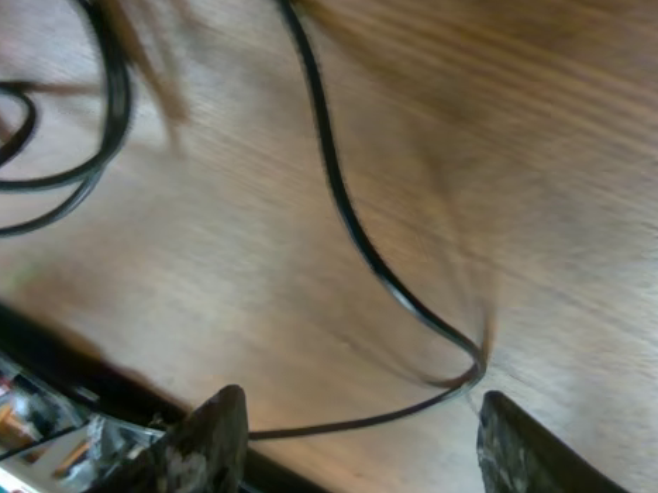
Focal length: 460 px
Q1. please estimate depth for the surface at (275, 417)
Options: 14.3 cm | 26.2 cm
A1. 26.2 cm

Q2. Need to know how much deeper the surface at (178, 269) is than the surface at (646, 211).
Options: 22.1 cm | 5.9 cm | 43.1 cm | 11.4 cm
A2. 11.4 cm

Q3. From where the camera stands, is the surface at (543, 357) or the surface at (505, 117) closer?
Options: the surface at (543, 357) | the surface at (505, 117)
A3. the surface at (505, 117)

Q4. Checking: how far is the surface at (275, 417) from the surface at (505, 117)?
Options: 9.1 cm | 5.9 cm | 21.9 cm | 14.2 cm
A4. 21.9 cm

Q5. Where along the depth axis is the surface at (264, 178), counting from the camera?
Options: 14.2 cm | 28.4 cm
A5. 14.2 cm

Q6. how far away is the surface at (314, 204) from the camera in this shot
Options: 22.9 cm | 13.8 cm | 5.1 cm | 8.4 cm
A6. 13.8 cm

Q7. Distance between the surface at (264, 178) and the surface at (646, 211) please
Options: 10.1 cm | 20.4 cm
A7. 10.1 cm

